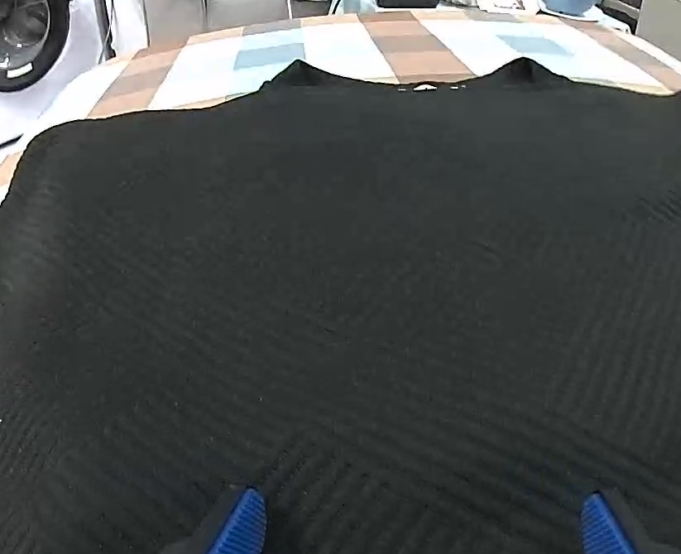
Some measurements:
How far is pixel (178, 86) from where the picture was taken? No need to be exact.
about 441 mm

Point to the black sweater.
(403, 301)

